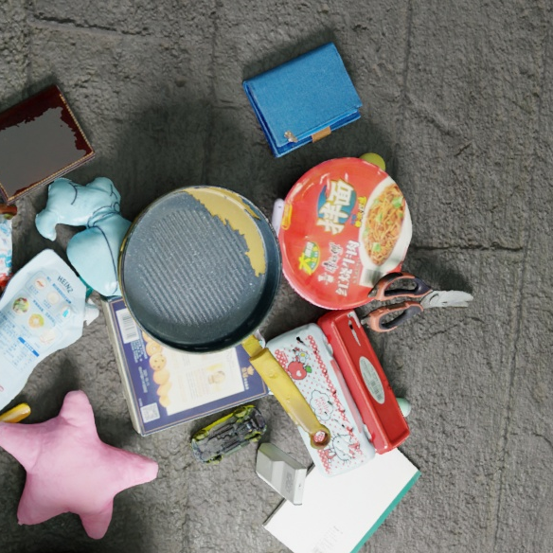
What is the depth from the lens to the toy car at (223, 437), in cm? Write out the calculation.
Edge pixels: (194, 453), (263, 416)
Physical size across the view ≈ 10.4 cm
Apparent size = √((263 − 194)² + (453 − 416)²) = 78 px
Focal length ≈ 870 px
Distance = focal length × physical size / apparent size = 870 × 10.4 / 78 = 116.0 cm
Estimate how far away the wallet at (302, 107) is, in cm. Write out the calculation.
Edge pixels: (258, 121), (351, 78)
Physical size across the view ≈ 12.9 cm
Apparent size = √((351 − 258)² + (121 − 78)²) = 102 px
Distance = focal length × physical size / apparent size = 870 × 12.9 / 102 = 110.0 cm
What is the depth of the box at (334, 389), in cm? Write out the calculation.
Edge pixels: (301, 325), (361, 466)
Physical size across the view ≈ 20.2 cm
Apparent size = √((361 − 301)² + (466 − 325)²) = 153 px
Distance = focal length × physical size / apparent size = 870 × 20.2 / 153 = 114.9 cm
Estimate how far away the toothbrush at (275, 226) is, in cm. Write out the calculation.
Edge pixels: (280, 198), (259, 345)
Physical size across the view ≈ 18.3 cm
Apparent size = √((280 − 259)² + (345 − 198)²) = 148 px
Distance = focal length × physical size / apparent size = 870 × 18.3 / 148 = 107.6 cm
